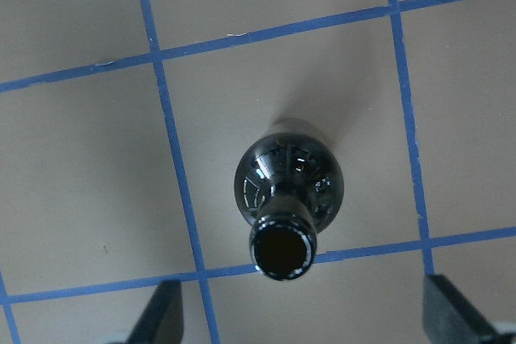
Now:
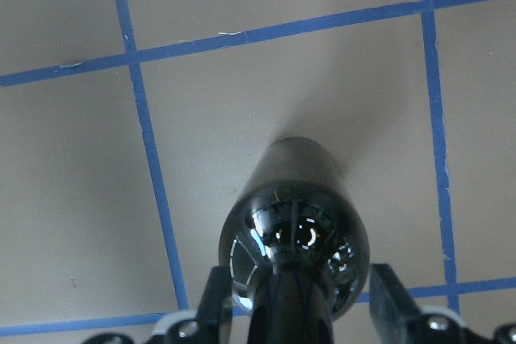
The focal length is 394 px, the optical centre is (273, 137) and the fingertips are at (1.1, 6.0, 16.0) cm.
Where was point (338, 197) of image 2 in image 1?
[322, 146]
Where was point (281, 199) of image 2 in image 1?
[278, 145]
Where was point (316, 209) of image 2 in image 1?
[306, 152]
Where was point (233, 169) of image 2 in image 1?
[240, 146]
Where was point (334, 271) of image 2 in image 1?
[318, 193]
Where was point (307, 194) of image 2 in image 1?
[299, 141]
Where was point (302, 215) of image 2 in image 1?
[294, 155]
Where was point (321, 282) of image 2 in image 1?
[307, 201]
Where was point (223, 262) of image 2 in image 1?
[239, 200]
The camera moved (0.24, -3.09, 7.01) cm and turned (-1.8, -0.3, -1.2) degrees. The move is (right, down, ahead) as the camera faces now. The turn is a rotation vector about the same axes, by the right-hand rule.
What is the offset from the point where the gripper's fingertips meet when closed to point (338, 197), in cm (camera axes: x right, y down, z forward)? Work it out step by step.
In image 1: (322, 146)
Lens distortion: small
Corrected for the turn = (322, 146) rotated by (1.8, 0.3, 1.2) degrees = (324, 135)
Shift in y = 135 - 197 = -62 px
Pixels from centre = 135 - 137 = -2 px
Depth = (focal length · move down - pixels from centre · move ahead) / shift = (394 · (-3.09) - (-2) · 7.01) / (-62) = (-1217.46 - (-14.02)) / (-62) = -1203.44 / (-62) = 19.4 cm
Right of the camera = (x - centre x) · depth / focal length = (338 - 273) · 19.4 / 394 = 3.2 cm
Down from the camera = (y - centre y) · depth / focal length = (197 - 137) · 19.4 / 394 = 3.0 cm
Offset = (right, down, depth) - fingertips = (3.2, 3.0, 19.4) - (1.1, 6.0, 16.0) = (2.1, -3.0, 3.4) cm
Would closing now pinch that exact spot? no
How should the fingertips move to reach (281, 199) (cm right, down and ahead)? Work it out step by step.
In image 1: (278, 145)
Lens distortion: small
Corrected for the turn = (278, 145) rotated by (1.8, 0.3, 1.2) degrees = (280, 133)
Shift in y = 133 - 199 = -66 px
Pixels from centre = 133 - 137 = -4 px
Depth = (focal length · move down - pixels from centre · move ahead) / shift = (394 · (-3.09) - (-4) · 7.01) / (-66) = (-1217.46 - (-28.04)) / (-66) = -1189.42 / (-66) = 18.0 cm
Right of the camera = (x - centre x) · depth / focal length = (281 - 273) · 18.0 / 394 = 0.4 cm
Down from the camera = (y - centre y) · depth / focal length = (199 - 137) · 18.0 / 394 = 2.8 cm
Offset = (right, down, depth) - fingertips = (0.4, 2.8, 18.0) - (1.1, 6.0, 16.0) = (-0.7, -3.2, 2.0) cm
Would closing now pinch that exact spot? no
